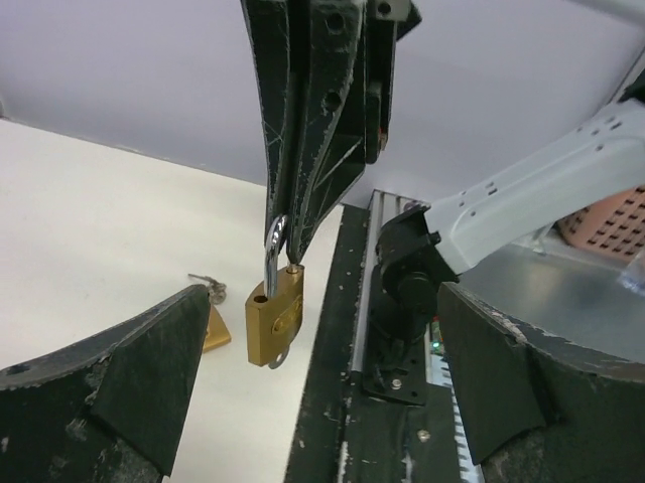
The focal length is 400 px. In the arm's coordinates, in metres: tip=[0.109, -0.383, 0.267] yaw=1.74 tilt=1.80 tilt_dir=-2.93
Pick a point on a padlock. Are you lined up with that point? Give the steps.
Padlock: pixel (274, 321)
Where the gripper would land, going straight down: below the picture
Error right in the picture ≈ -0.016 m
Error up in the picture ≈ 0.026 m
Picture right, in the arm's axes = (cos(yaw), sin(yaw)) = (cos(1.74), sin(1.74)) = (-0.168, 0.986)
Picture up, in the arm's axes = (-sin(yaw), cos(yaw)) = (-0.986, -0.168)
Move = error right · picture right + error up · picture up = -0.016 · (-0.168, 0.986) + 0.026 · (-0.986, -0.168) = (-0.023, -0.020) m
Target = tip + move = (0.109, -0.383) + (-0.023, -0.020) = (0.086, -0.403) m
Length of the move = √((-0.023)² + (-0.020)²) = 0.030 m
Lined up (within 0.02 m)? 0.030 ≥ 0.02, so no
